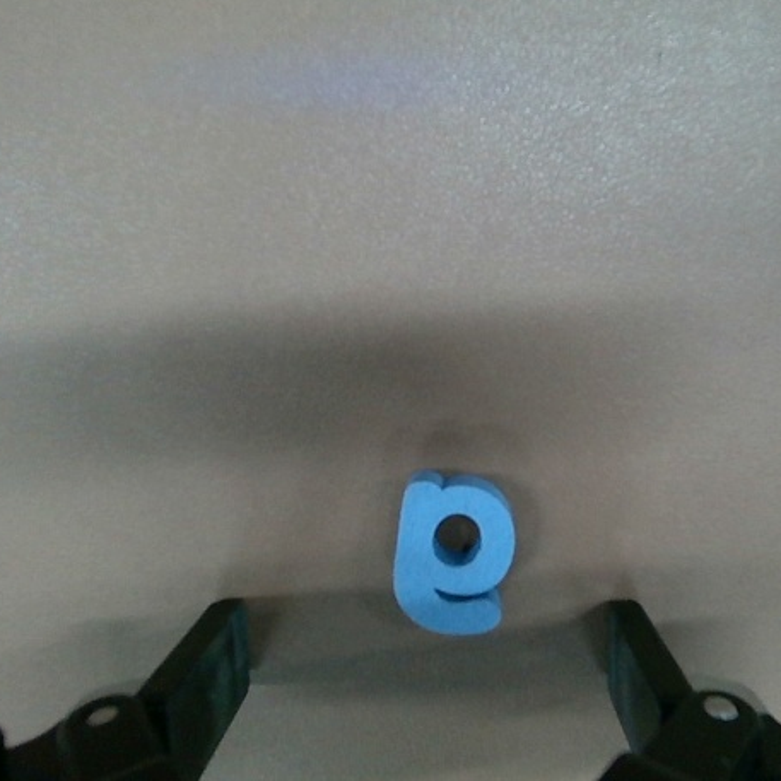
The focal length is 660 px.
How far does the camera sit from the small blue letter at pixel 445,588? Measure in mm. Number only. 134
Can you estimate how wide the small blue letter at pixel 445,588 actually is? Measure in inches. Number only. 0.9
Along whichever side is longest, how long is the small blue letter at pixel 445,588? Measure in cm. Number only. 3.3
